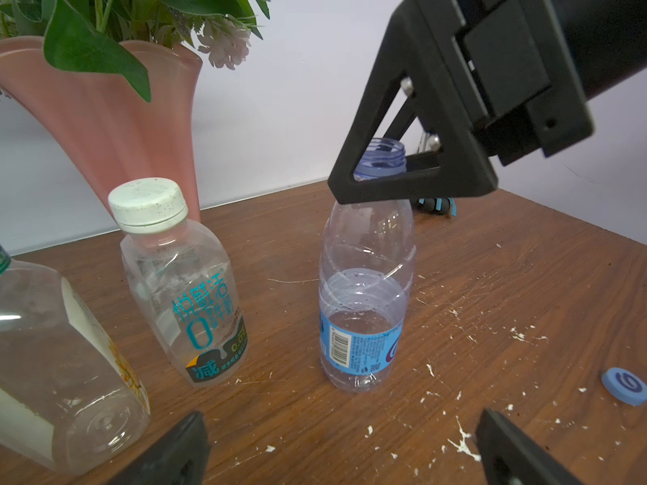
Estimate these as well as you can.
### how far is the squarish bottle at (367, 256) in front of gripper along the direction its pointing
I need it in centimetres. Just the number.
9.0

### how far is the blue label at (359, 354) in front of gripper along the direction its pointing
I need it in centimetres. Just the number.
9.4

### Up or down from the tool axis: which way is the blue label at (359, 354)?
down

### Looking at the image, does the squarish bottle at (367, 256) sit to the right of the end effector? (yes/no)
Yes.

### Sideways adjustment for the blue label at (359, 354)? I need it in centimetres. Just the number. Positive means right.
+1.7

